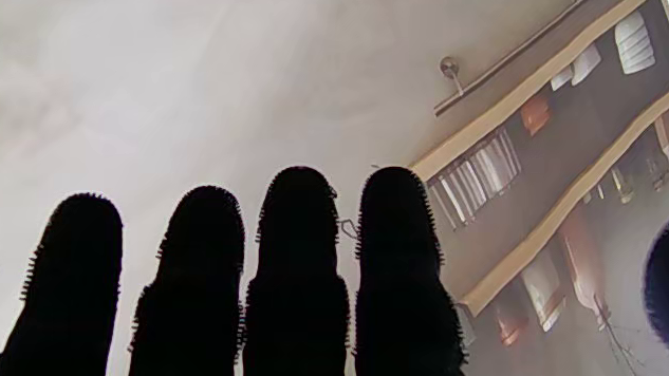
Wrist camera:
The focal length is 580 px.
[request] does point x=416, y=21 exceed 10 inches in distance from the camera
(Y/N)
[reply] Y
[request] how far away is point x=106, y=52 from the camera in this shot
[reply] 23.4 inches
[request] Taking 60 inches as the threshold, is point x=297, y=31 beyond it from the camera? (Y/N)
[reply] N
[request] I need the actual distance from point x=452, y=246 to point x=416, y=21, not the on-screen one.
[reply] 12.6 inches
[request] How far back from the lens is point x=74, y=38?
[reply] 22.6 inches
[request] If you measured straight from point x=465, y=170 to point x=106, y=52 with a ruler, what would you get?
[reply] 20.4 inches
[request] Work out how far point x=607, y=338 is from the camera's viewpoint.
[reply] 41.9 inches
